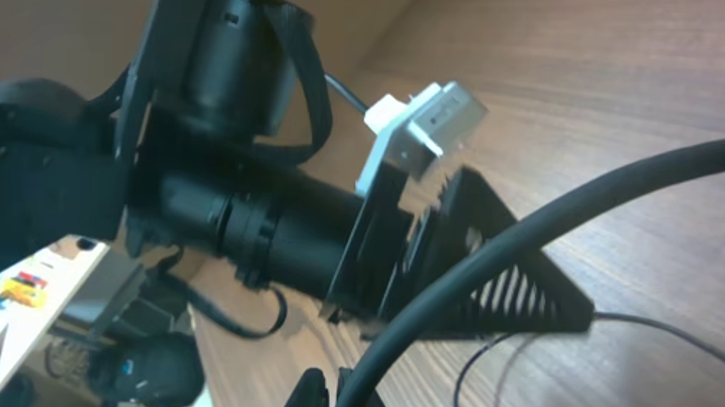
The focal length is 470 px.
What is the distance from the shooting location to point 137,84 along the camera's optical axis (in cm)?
18.2

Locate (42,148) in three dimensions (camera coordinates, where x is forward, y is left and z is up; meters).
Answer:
(0.165, 0.118, 0.020)

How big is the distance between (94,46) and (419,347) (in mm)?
632

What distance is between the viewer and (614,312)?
34.8 centimetres

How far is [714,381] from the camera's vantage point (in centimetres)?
29.1

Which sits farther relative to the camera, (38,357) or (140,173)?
(38,357)

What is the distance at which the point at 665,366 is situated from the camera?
0.310 m

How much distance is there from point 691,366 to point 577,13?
399 mm

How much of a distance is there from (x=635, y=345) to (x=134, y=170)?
33.5 cm

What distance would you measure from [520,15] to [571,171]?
273 mm

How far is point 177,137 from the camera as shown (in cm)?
20.2

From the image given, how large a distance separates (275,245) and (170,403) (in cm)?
220.3

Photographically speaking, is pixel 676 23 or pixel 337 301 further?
pixel 676 23

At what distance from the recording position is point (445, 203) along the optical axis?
17.4cm

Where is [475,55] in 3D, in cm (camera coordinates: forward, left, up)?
(62.9, -14.7, 19.4)

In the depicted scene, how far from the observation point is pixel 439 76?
65.5cm

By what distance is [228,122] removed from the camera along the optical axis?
20.0 centimetres

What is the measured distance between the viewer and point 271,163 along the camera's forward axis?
0.700 feet

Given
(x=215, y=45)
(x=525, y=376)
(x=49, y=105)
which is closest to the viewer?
(x=49, y=105)

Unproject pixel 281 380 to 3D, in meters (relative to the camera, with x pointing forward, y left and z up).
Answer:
(0.539, 0.096, -0.209)

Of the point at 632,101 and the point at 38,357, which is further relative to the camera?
the point at 38,357

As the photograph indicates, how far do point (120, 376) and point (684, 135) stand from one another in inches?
89.03

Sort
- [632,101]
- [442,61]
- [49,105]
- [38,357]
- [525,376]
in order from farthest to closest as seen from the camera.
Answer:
[38,357] → [442,61] → [632,101] → [525,376] → [49,105]
